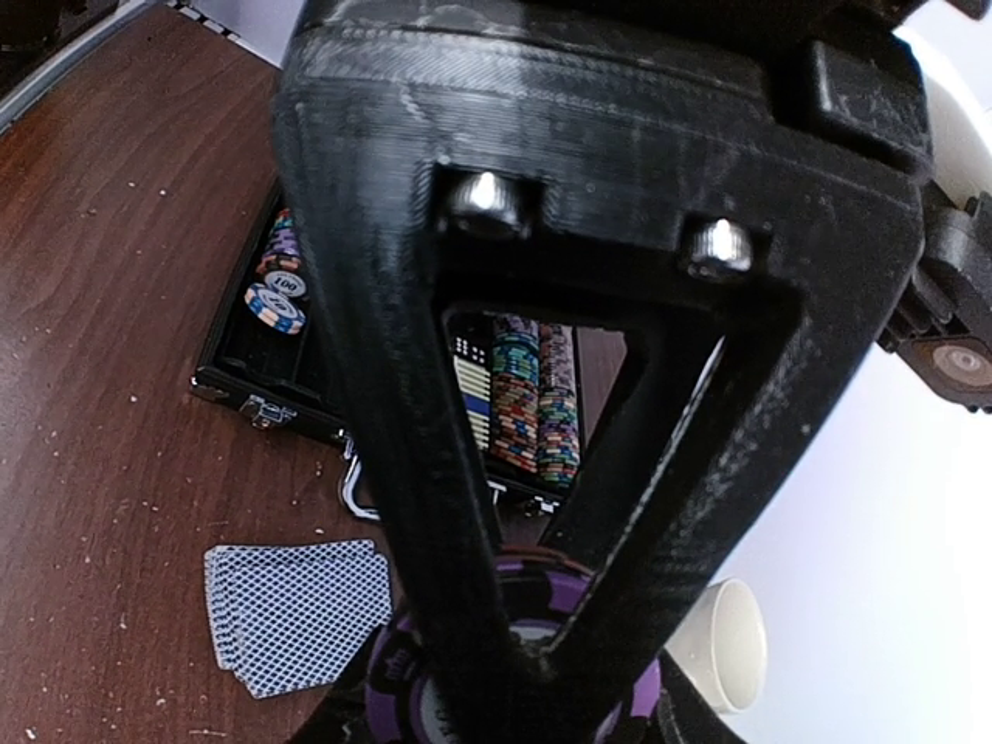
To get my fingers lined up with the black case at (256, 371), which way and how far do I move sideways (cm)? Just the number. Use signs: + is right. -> -13.1
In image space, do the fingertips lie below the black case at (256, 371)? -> yes
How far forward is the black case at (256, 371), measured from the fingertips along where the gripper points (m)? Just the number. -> 0.172
